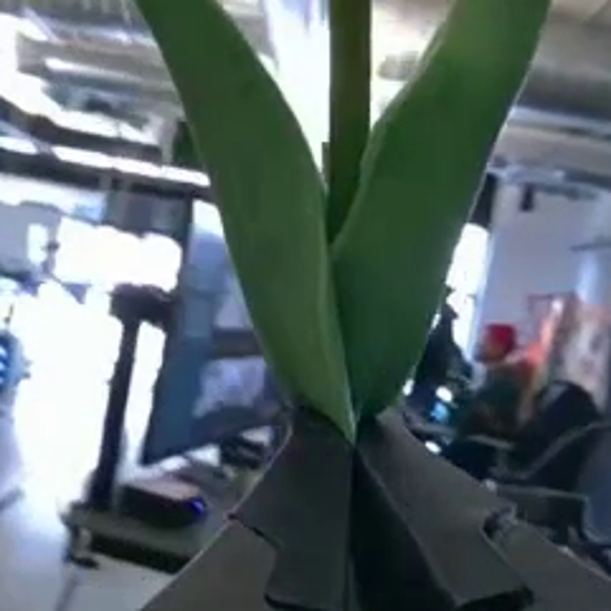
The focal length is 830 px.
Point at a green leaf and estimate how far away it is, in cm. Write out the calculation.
Location: (429, 148)
Edges: (394, 103), (494, 141)
Size in the image = sqrt((494 - 394)^2 + (141 - 103)^2) = 107 px
True size: about 1.3 cm
Depth = focal length * true size / size in the image = 830 * 1.3 / 107 = 10.1 cm
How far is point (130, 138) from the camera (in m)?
5.699
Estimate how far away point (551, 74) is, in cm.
432.9
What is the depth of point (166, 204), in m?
5.703
